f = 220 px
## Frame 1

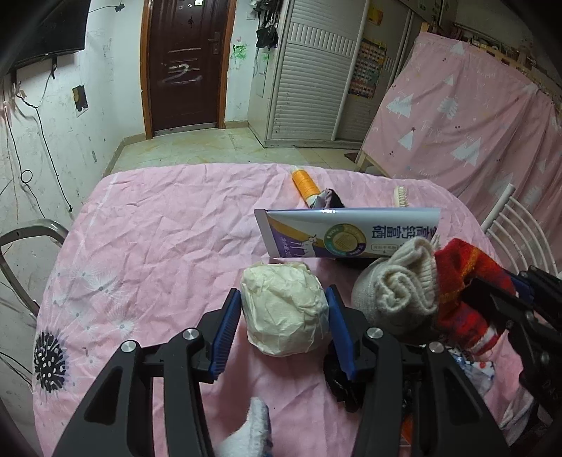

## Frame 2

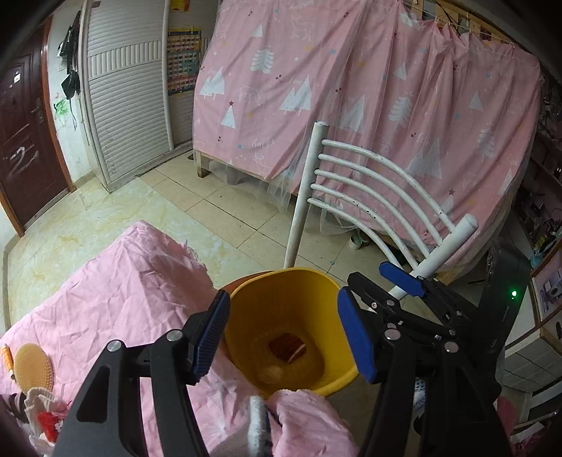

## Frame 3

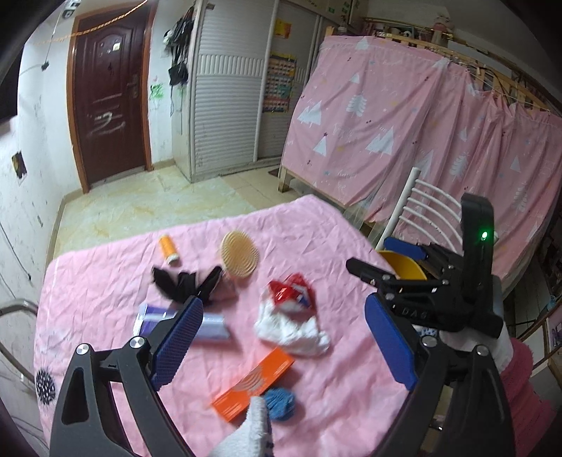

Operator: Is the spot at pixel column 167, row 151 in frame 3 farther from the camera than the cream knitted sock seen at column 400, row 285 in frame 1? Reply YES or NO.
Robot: YES
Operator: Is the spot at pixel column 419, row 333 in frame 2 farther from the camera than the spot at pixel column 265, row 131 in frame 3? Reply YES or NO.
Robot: NO
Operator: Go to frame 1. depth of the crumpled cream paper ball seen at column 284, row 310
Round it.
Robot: roughly 0.1 meters
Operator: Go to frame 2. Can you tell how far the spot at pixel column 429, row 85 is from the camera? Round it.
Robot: roughly 0.6 meters
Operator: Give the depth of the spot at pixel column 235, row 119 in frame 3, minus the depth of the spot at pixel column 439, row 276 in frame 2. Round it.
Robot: 0.8 meters
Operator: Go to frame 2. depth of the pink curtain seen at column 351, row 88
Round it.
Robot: roughly 0.9 meters
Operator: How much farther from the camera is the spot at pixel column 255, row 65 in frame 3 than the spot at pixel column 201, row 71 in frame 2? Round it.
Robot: 0.4 meters
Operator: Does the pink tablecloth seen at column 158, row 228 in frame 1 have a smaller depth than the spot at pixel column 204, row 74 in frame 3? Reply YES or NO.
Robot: YES
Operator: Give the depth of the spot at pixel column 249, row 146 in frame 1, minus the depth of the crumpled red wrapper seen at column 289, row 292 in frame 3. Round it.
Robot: 1.6 meters
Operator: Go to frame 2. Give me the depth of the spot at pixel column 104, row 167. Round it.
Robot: roughly 1.3 meters
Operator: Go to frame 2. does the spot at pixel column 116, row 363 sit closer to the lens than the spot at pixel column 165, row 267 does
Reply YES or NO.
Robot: YES
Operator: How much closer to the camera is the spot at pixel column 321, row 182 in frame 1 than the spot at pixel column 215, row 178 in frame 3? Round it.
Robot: 1.8 meters
